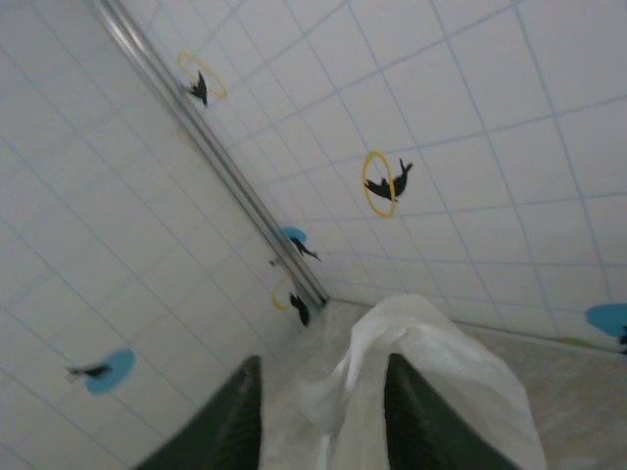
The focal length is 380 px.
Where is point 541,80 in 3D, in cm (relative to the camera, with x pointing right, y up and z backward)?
(17.9, 12.4, -30.4)

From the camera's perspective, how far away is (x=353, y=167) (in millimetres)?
521

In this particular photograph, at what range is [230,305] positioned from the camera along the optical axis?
75.4cm

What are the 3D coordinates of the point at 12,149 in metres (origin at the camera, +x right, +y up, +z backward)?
(-0.450, 0.127, -0.559)

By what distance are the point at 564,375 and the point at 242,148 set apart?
57.0 cm

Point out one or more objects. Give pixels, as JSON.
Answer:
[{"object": "handle", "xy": [431, 353]}]

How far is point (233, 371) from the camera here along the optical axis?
75.3 cm

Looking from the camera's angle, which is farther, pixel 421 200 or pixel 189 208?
pixel 189 208

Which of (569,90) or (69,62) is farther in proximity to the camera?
(69,62)

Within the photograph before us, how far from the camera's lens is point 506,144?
357mm

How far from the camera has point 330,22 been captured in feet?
1.294

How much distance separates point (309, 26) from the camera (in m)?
0.415

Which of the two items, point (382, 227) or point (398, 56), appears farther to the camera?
point (382, 227)

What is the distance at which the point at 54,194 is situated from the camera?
0.588 meters

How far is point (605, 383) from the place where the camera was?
390 mm

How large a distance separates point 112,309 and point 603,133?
68.8 centimetres

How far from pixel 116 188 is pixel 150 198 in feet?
0.184

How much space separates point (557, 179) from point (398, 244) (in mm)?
250
